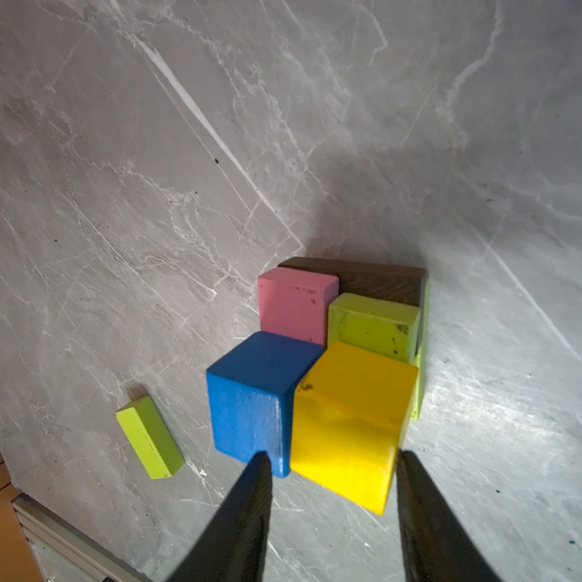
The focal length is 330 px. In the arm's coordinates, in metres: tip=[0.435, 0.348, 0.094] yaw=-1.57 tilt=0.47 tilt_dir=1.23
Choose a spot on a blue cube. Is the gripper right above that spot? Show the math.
Blue cube: at (255, 377)
Spot straight below the gripper: (330, 468)
Offset right in the image ≈ -0.028 m
Offset up in the image ≈ 0.019 m
Image right, in the arm's axes = (cos(yaw), sin(yaw)) = (cos(-1.57), sin(-1.57)) = (0.001, -1.000)
Image up, in the arm's axes = (-sin(yaw), cos(yaw)) = (1.000, 0.001)
Move = offset right × image right + offset up × image up = -0.028 × (0.001, -1.000) + 0.019 × (1.000, 0.001) = (0.019, 0.028) m
Goal = tip + move = (0.435, 0.348) + (0.019, 0.028) = (0.454, 0.376) m
Distance to move = √(0.019² + 0.028²) = 0.034 m
Lined up (within 0.02 m)? 0.034 ≥ 0.02, so no
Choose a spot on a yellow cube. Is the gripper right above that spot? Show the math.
Yellow cube: at (355, 389)
Spot straight below the gripper: (330, 468)
Offset right in the image ≈ 0.005 m
Offset up in the image ≈ 0.023 m
Image right, in the arm's axes = (cos(yaw), sin(yaw)) = (cos(-1.57), sin(-1.57)) = (0.001, -1.000)
Image up, in the arm's axes = (-sin(yaw), cos(yaw)) = (1.000, 0.001)
Move = offset right × image right + offset up × image up = 0.005 × (0.001, -1.000) + 0.023 × (1.000, 0.001) = (0.023, -0.005) m
Goal = tip + move = (0.435, 0.348) + (0.023, -0.005) = (0.458, 0.343) m
Distance to move = √(0.023² + (-0.005)²) = 0.024 m
Lined up (within 0.02 m)? 0.024 ≥ 0.02, so no
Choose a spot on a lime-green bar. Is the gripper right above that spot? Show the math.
Lime-green bar: at (148, 435)
Spot straight below the gripper: (330, 468)
Offset right in the image ≈ -0.182 m
Offset up in the image ≈ -0.106 m (measured parallel to the ground, though from here the point appears above the landing spot)
Image right, in the arm's axes = (cos(yaw), sin(yaw)) = (cos(-1.57), sin(-1.57)) = (0.001, -1.000)
Image up, in the arm's axes = (-sin(yaw), cos(yaw)) = (1.000, 0.001)
Move = offset right × image right + offset up × image up = -0.182 × (0.001, -1.000) + (-0.106) × (1.000, 0.001) = (-0.106, 0.182) m
Goal = tip + move = (0.435, 0.348) + (-0.106, 0.182) = (0.329, 0.530) m
Distance to move = √((-0.106)² + 0.182²) = 0.211 m
Lined up (within 0.02 m)? 0.211 ≥ 0.02, so no
